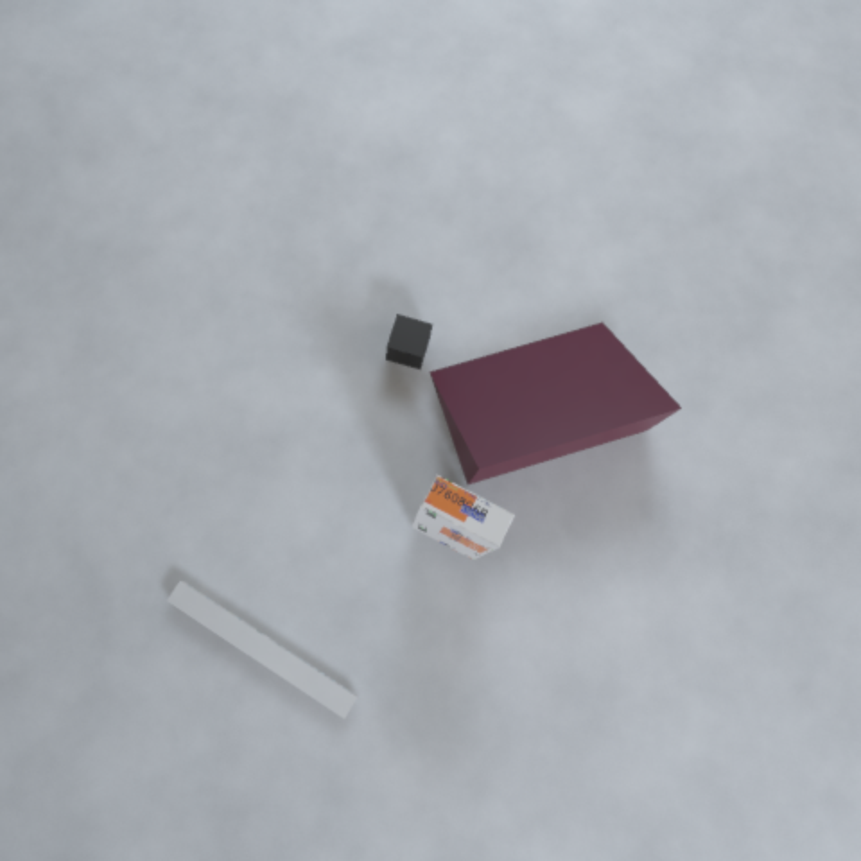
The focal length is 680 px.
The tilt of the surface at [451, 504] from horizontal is 0°.
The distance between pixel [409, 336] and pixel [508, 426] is 86 mm.
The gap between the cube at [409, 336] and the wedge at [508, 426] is 6 mm.
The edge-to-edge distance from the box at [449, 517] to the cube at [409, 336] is 88 mm.
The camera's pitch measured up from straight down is 15°.
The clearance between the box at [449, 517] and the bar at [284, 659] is 102 mm.
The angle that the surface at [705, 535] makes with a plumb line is 90°.
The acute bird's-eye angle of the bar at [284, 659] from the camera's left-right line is 31°.
